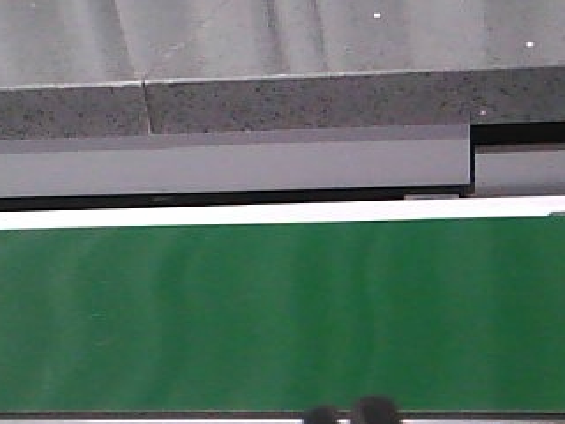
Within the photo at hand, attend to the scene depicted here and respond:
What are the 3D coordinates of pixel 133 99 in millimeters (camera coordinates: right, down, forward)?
(-101, -76, 605)

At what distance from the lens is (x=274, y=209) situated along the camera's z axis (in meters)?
0.626

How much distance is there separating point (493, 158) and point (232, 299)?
0.945ft

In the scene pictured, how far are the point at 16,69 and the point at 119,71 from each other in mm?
86

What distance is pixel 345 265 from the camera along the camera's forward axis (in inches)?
15.43

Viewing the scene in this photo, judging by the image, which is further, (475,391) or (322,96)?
(322,96)

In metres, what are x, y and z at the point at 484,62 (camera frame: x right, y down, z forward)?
(0.133, -0.098, 0.566)

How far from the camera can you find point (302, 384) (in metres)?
0.316

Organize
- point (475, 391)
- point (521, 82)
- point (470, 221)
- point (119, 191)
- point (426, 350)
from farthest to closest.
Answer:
point (119, 191)
point (521, 82)
point (470, 221)
point (426, 350)
point (475, 391)

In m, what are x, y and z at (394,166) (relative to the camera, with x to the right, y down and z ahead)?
(0.079, -0.032, 0.610)

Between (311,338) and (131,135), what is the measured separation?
315 millimetres

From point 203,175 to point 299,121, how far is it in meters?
0.089

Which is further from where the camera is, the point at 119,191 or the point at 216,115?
the point at 119,191

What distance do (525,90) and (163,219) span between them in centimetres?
26.6

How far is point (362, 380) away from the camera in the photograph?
1.031 ft

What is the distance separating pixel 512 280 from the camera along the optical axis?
1.197ft

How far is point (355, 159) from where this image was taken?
612 mm

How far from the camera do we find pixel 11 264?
1.407ft

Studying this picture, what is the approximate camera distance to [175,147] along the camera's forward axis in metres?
0.629

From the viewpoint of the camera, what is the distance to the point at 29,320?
379mm

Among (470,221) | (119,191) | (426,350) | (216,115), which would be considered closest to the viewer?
(426,350)

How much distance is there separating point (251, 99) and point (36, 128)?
0.512 ft

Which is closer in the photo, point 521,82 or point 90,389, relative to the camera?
point 90,389
